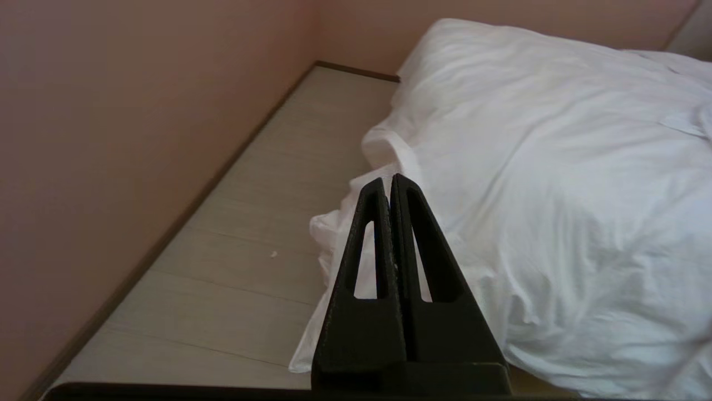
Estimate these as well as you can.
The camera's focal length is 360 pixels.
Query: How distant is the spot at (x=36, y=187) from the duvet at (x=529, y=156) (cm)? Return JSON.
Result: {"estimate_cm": 92.1}
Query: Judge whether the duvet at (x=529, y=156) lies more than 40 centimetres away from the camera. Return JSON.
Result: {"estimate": true}
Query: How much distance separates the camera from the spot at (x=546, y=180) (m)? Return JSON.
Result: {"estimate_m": 0.647}
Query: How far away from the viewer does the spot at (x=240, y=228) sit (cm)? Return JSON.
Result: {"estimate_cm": 125.8}
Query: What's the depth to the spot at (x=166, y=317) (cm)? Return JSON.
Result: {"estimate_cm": 96.9}
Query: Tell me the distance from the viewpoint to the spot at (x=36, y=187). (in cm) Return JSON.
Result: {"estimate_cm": 66.7}
